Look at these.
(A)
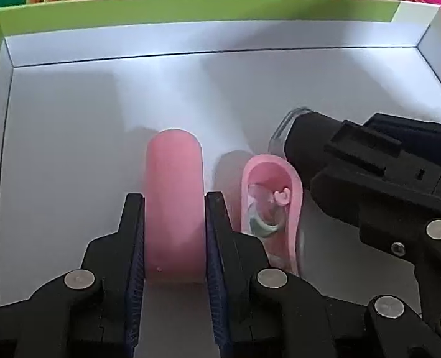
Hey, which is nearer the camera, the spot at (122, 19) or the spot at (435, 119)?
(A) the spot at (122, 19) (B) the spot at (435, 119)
(A)
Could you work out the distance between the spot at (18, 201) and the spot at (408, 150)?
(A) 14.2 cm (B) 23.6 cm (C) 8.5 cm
(A)
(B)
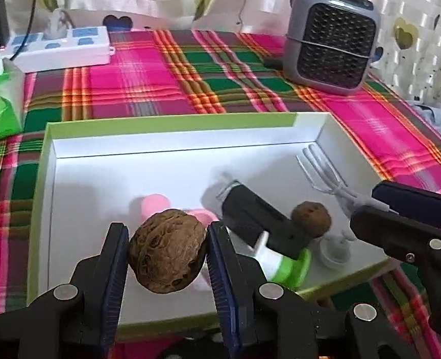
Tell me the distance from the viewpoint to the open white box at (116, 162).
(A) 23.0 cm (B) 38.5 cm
(A)
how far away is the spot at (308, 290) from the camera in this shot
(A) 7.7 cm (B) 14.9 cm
(B)
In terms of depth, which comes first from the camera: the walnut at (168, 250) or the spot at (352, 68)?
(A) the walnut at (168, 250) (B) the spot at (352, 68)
(A)
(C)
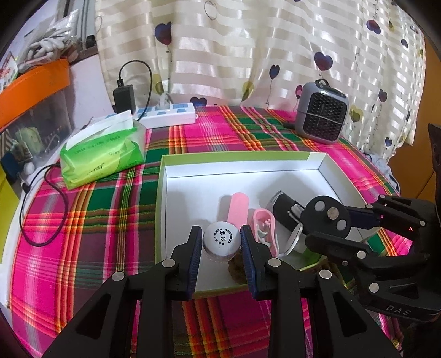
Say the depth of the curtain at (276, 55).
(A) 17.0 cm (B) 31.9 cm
(B)
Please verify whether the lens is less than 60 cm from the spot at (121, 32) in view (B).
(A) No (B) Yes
(B)
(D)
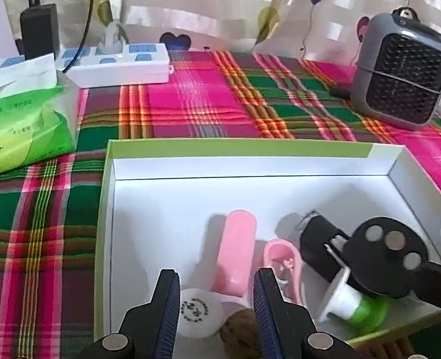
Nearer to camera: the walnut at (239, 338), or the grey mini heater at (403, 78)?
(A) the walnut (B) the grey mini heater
(A)
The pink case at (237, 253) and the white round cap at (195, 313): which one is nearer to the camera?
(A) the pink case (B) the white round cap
(B)
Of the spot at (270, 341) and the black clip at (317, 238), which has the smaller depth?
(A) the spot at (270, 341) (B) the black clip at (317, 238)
(A)
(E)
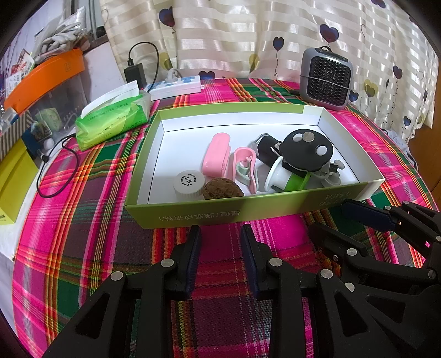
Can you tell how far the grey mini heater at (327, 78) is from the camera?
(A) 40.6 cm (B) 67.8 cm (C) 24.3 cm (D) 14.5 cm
(C)
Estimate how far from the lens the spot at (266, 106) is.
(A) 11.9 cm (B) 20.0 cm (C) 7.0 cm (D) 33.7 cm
(B)
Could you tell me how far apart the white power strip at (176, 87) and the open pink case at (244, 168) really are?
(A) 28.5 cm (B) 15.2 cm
(A)
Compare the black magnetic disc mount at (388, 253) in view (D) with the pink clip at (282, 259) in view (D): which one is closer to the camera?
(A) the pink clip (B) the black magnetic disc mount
(B)
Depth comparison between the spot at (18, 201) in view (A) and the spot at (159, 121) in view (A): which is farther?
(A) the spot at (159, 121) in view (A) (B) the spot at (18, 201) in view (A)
(A)
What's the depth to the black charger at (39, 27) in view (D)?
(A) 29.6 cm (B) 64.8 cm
(A)
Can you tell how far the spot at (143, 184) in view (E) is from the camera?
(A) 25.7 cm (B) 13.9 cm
(B)
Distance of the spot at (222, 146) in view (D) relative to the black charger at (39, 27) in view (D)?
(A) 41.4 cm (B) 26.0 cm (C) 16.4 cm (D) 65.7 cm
(B)
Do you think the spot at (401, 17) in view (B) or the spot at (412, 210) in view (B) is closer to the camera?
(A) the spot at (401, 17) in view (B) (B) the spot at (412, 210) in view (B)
(B)
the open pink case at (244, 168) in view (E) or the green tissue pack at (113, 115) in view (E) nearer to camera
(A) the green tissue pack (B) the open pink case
(B)
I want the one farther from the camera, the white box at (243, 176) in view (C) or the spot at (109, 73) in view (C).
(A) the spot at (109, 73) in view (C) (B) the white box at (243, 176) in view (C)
(A)
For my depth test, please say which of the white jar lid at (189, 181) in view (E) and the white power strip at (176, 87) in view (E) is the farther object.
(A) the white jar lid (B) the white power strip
(B)
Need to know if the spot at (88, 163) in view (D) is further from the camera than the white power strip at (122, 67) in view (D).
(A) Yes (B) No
(B)
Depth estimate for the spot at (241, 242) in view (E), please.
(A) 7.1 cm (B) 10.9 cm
(B)
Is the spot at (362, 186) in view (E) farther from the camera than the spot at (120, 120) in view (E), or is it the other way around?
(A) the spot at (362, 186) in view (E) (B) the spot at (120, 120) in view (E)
(B)
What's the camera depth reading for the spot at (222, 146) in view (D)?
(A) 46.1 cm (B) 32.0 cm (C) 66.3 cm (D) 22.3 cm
(D)
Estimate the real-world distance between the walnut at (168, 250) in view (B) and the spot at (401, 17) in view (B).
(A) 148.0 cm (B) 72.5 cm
(B)
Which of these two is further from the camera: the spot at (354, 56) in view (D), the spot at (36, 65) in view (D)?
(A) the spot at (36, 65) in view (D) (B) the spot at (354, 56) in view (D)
(B)
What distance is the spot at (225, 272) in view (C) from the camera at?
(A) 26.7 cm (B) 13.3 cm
(B)
